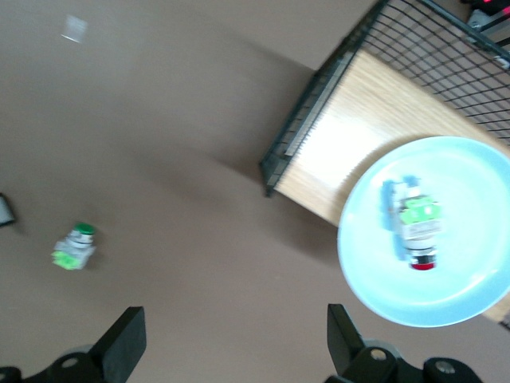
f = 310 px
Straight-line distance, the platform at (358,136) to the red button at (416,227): 3.8 inches.
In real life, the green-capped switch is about 2.8 inches long.
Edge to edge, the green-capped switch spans 1.8 inches.
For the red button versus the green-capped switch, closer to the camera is the red button.
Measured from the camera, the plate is 12.2 inches away.
